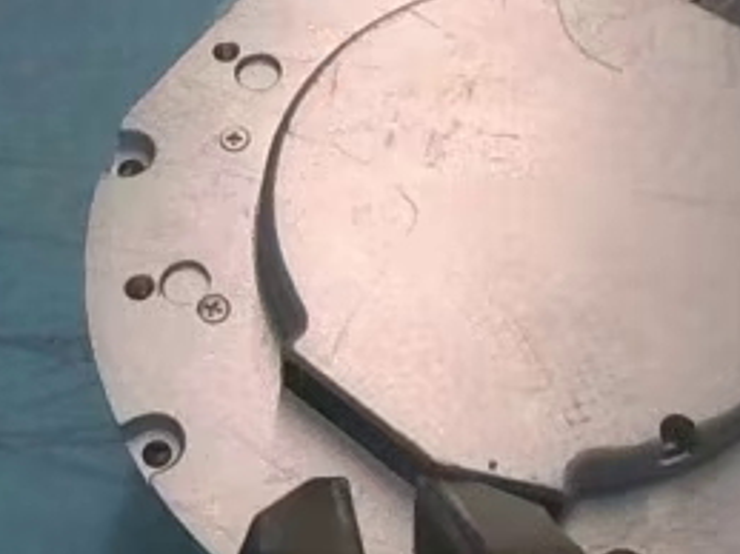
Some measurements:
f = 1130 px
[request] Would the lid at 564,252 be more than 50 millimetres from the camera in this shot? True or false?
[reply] true
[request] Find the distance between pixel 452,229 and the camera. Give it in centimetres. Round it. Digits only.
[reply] 12
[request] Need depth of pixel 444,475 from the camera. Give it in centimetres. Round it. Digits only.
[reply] 10
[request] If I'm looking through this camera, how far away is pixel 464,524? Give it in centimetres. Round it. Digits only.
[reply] 9
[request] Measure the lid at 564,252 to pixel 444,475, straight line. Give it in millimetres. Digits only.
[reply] 28
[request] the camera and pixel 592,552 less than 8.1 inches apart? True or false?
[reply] true
